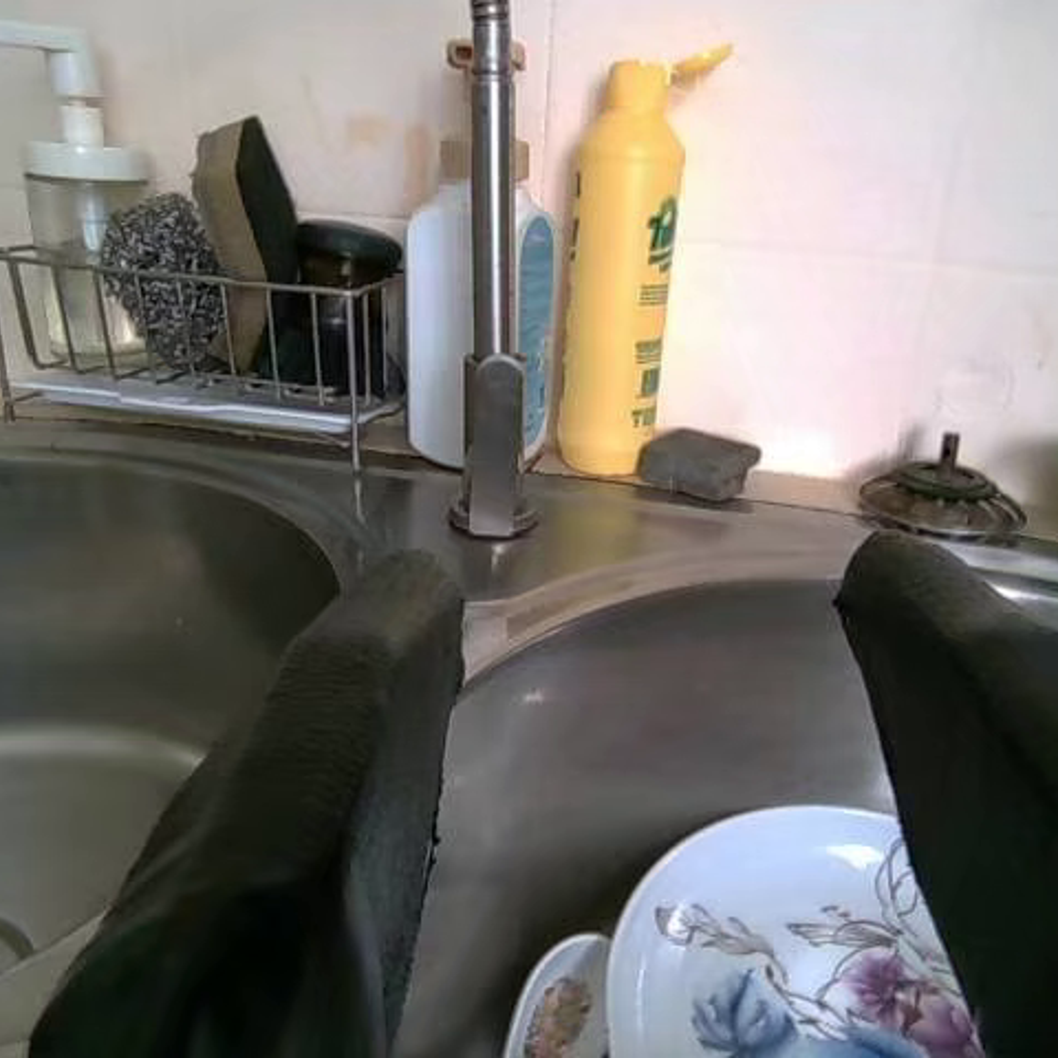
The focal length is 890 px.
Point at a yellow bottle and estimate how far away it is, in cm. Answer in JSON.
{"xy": [631, 153], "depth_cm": 39.5}
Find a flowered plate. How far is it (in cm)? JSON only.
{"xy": [779, 937], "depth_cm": 33.1}
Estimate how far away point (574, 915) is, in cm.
31.7
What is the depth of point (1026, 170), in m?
0.407
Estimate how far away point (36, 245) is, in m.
0.454
